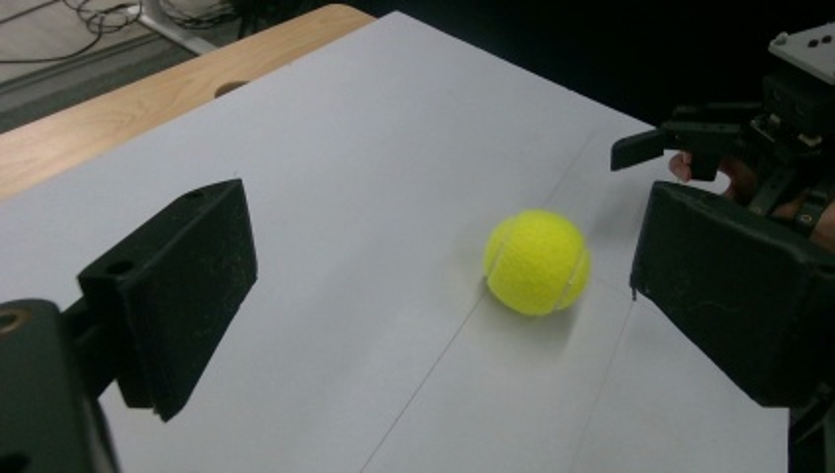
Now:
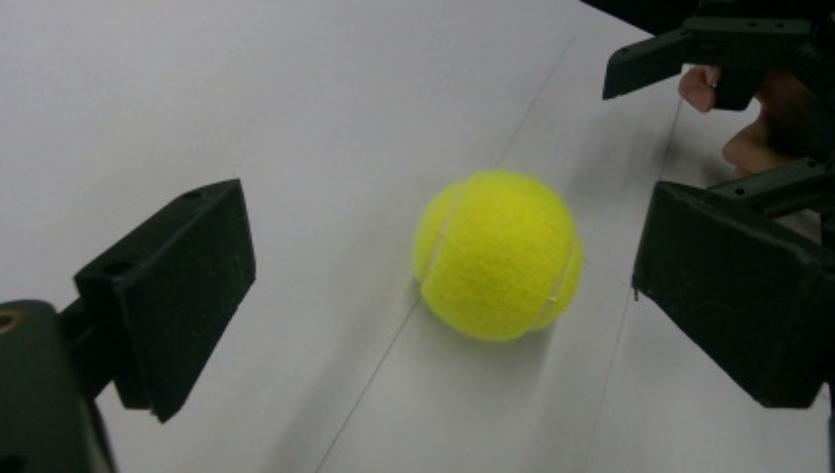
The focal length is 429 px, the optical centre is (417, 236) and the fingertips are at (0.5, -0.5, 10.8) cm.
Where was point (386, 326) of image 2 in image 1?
[463, 308]
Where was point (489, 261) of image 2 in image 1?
[531, 256]
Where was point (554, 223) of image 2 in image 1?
[570, 237]
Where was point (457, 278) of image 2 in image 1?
[512, 267]
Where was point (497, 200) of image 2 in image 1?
[536, 223]
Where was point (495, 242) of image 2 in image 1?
[534, 245]
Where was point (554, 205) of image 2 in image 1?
[572, 228]
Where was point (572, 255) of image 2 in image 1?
[582, 258]
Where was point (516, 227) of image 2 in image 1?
[547, 238]
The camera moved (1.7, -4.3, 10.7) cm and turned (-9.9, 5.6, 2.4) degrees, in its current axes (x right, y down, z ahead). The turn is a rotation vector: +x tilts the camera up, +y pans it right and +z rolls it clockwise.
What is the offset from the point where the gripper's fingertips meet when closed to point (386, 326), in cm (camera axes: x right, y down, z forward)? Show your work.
Match in image 1: (463, 308)
Lens distortion: small
With the camera's turn undone = (463, 308) rotated by (9.9, -5.6, -2.4) degrees = (422, 232)
Shift in y = 232 − 326 = -94 px
Pixels from centre = 232 − 236 = -4 px
Depth = (focal length × move down − pixels from centre × move ahead) / shift = (429 × (-4.3) − (-4) × 10.7) / (-94) = (-1844.7 − (-42.8)) / (-94) = -1801.9 / (-94) = 19.2 cm
Right of the camera = (x − centre x) × depth / focal length = (386 − 417) × 19.2 / 429 = -1.4 cm
Down from the camera = (y − centre y) × depth / focal length = (326 − 236) × 19.2 / 429 = 4.0 cm
Offset = (right, down, depth) − fingertips = (-1.4, 4.0, 19.2) − (0.5, -0.5, 10.8) = (-1.9, 4.5, 8.4) cm
Between the fingers? no
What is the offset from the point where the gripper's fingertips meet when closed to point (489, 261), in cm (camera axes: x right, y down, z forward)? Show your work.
Match in image 1: (531, 256)
Lens distortion: small
With the camera's turn undone = (531, 256) rotated by (9.9, -5.6, -2.4) degrees = (487, 178)
Shift in y = 178 − 261 = -83 px
Pixels from centre = 178 − 236 = -58 px
Depth = (focal length × move down − pixels from centre × move ahead) / shift = (429 × (-4.3) − (-58) × 10.7) / (-83) = (-1844.7 − (-620.6)) / (-83) = -1224.1 / (-83) = 14.7 cm
Right of the camera = (x − centre x) × depth / focal length = (489 − 417) × 14.7 / 429 = 2.5 cm
Down from the camera = (y − centre y) × depth / focal length = (261 − 236) × 14.7 / 429 = 0.9 cm
Offset = (right, down, depth) − fingertips = (2.5, 0.9, 14.7) − (0.5, -0.5, 10.8) = (2.0, 1.4, 3.9) cm
Between the fingers? no
